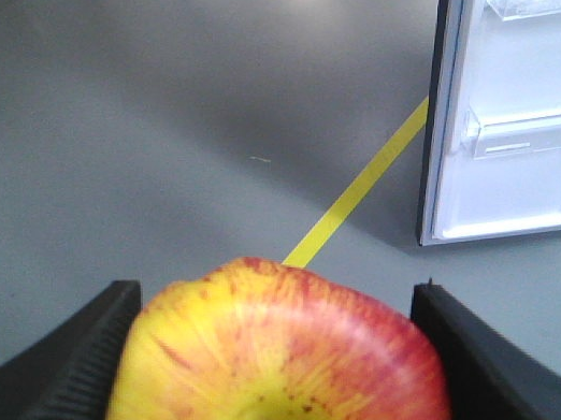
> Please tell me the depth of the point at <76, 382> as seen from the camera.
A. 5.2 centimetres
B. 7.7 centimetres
B
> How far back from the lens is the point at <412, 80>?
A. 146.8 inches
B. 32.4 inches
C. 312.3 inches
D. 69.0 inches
D
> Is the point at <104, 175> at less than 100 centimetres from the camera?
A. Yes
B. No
B
